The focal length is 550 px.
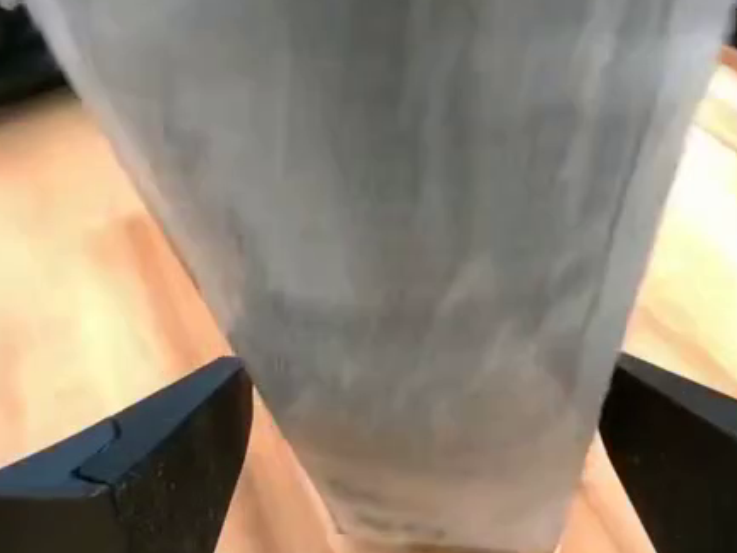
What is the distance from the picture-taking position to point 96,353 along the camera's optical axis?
0.204 metres

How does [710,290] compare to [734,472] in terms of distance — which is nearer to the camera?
[734,472]

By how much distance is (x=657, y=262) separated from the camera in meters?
0.210

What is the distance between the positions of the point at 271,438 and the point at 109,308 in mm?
90

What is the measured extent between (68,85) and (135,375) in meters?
0.217

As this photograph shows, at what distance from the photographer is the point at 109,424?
73 millimetres

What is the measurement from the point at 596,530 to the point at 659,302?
8.8cm

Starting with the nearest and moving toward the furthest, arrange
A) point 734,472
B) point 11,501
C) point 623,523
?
1. point 11,501
2. point 734,472
3. point 623,523

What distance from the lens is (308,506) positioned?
164mm

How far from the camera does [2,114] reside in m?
0.313

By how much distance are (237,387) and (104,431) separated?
2.7 centimetres

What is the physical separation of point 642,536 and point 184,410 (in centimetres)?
13.6

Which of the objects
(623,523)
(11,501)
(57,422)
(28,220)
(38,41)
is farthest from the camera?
(38,41)

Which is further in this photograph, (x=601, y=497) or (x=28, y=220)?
(x=28, y=220)

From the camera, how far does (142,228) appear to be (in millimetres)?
245

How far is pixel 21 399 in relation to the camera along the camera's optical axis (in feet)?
0.638

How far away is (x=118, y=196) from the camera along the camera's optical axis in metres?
0.260

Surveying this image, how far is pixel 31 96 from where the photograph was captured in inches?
12.44

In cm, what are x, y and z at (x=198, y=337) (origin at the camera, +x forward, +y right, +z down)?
(20.5, -6.3, 2.3)

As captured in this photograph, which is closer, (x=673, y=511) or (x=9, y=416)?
(x=673, y=511)

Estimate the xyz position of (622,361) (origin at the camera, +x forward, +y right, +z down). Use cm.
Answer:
(9.8, 4.6, 1.5)

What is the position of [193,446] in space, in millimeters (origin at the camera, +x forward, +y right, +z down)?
(79, -25, 24)

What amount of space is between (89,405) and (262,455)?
2.60 inches
